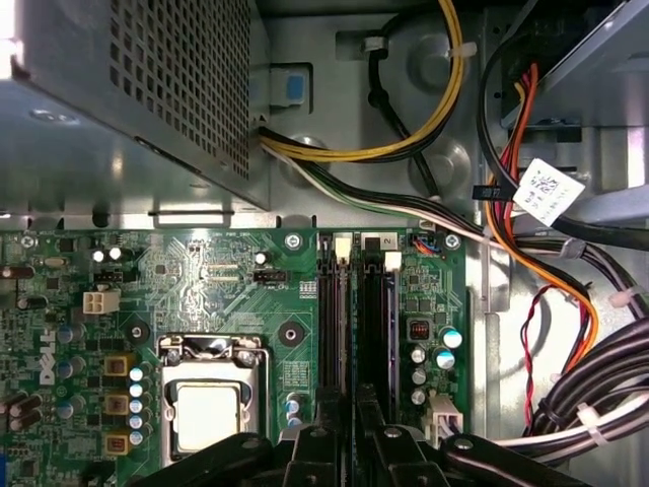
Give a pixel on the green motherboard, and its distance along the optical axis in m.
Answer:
[204,275], 0.191 m

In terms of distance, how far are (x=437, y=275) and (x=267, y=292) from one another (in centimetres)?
7.9

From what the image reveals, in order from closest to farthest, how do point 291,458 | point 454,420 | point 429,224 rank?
point 291,458 < point 454,420 < point 429,224

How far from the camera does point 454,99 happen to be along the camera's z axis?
150 millimetres

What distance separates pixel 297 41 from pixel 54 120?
16.4 centimetres

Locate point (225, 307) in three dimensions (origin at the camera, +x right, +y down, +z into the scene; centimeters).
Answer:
(-4.6, 2.8, 19.0)

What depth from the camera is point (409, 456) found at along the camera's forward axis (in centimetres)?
9.4

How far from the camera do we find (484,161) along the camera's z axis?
186mm

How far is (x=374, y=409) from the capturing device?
131 mm

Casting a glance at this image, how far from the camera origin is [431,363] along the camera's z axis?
0.577ft

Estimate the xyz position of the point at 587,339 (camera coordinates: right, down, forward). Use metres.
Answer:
(0.115, 0.040, 0.173)

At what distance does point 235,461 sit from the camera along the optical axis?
9.3 cm

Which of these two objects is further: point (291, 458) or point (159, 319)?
point (159, 319)

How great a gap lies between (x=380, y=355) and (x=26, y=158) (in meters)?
0.136

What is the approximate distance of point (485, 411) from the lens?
0.618ft

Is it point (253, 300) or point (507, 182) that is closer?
point (507, 182)

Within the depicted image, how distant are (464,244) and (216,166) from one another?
0.380ft

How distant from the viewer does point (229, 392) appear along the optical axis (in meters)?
0.183

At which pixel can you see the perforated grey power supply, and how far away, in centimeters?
[133, 91], 7.5 centimeters
